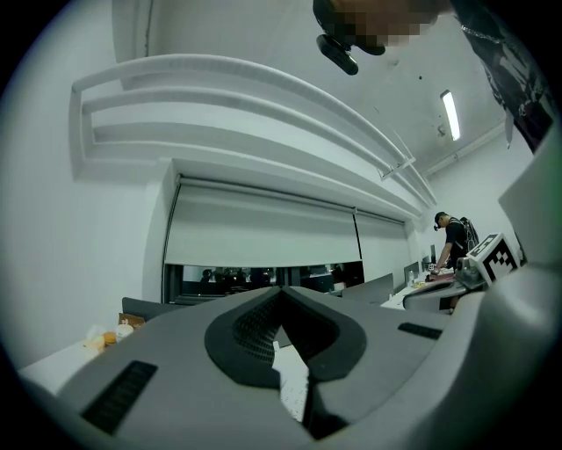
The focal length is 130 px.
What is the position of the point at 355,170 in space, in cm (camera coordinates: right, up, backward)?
(77.4, 54.8, -117.4)

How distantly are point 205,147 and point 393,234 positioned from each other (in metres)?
2.685

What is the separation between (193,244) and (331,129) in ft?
3.910

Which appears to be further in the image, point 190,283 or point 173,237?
point 190,283

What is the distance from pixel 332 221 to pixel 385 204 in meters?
1.005

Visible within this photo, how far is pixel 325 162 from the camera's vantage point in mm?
1031

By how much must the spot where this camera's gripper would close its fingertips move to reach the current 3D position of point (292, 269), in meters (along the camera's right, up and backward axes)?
(0.105, -0.293, -0.879)

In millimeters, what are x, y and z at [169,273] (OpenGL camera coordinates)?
(-691, -316, -683)

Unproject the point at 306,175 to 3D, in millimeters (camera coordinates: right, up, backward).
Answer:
(233, 399, -1029)

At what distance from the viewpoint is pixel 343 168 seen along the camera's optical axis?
3.599 feet

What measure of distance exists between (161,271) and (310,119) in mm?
1328

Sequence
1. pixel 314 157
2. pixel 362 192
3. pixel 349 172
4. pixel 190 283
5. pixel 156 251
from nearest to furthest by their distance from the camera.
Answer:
pixel 156 251 < pixel 190 283 < pixel 314 157 < pixel 349 172 < pixel 362 192

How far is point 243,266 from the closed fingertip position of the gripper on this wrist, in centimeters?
79.7

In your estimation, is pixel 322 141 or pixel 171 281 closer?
pixel 171 281

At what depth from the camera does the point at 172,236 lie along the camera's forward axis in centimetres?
71.6

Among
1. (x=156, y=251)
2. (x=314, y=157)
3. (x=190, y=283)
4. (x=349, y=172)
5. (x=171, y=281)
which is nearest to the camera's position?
(x=156, y=251)

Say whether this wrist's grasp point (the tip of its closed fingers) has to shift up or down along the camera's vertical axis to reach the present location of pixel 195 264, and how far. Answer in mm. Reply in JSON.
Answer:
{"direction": "down", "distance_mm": 197}

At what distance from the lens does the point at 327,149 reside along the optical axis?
108.1 centimetres

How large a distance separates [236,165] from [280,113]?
422mm

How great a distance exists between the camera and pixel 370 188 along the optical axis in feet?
4.436

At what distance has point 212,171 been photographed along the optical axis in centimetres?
82.1

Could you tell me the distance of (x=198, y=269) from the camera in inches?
32.30

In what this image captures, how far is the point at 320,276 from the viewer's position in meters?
1.098

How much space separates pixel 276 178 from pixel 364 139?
3.083 ft

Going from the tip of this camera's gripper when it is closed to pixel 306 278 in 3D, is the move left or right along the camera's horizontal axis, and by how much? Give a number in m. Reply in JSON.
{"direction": "right", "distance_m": 0.230}

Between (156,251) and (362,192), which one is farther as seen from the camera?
(362,192)

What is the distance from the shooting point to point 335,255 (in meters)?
1.158
